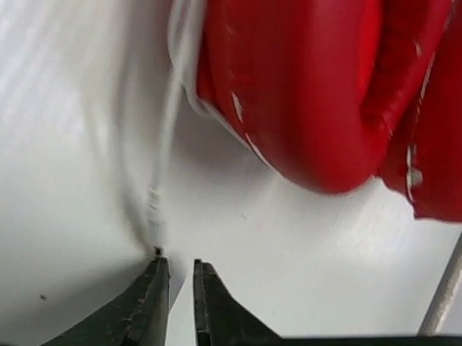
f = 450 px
Operator: Where's the earcup at 451,155 relative to the claw, left or right?
A) right B) left
Robot: A)
Operator: In the approach direction, what's the distance between the fingertips and the earcup at 451,155?
Robot: 2.1 centimeters
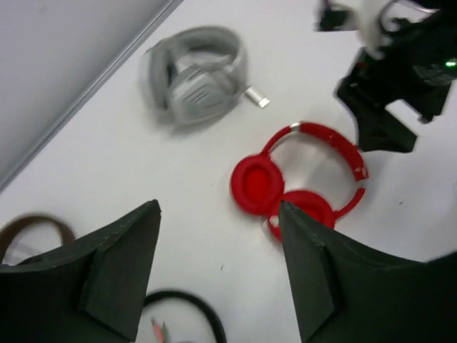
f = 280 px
Operator: Where's the headphones at 255,181 relative to the claw, left or right?
A) right B) left
Robot: A)
Operator: In the approach direction, what's the distance between the fingertips and the headphones at 255,181?
A) 17.8 centimeters B) 28.3 centimeters
Robot: A)
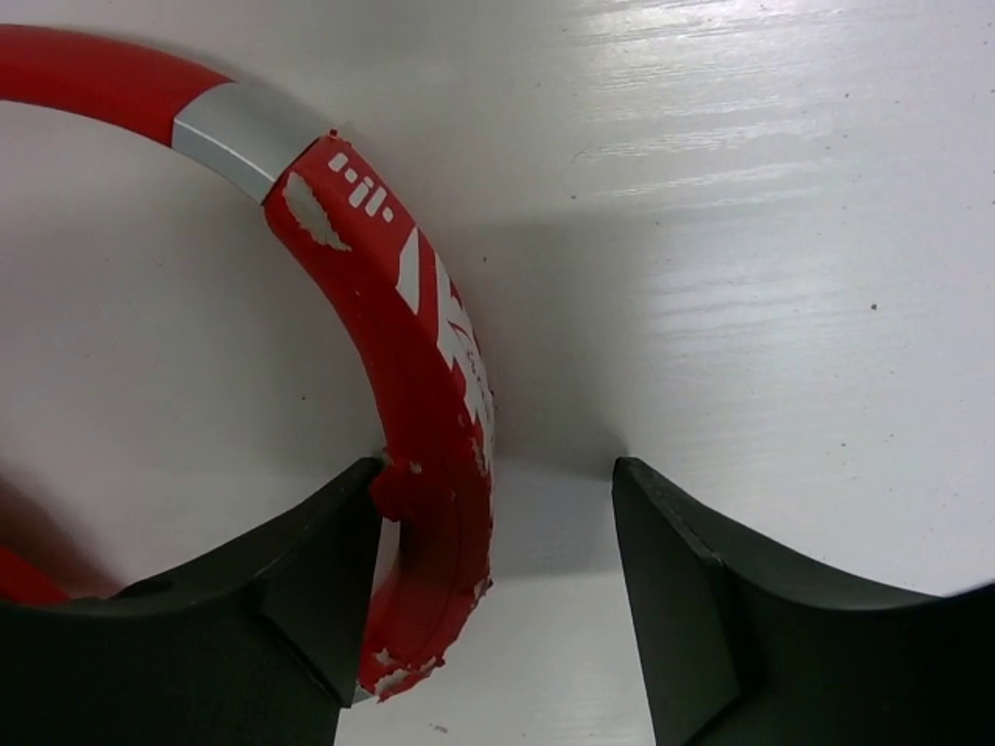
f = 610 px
Operator: Where's the red headband relative to the claw, left or right?
A) right B) left
Robot: B)
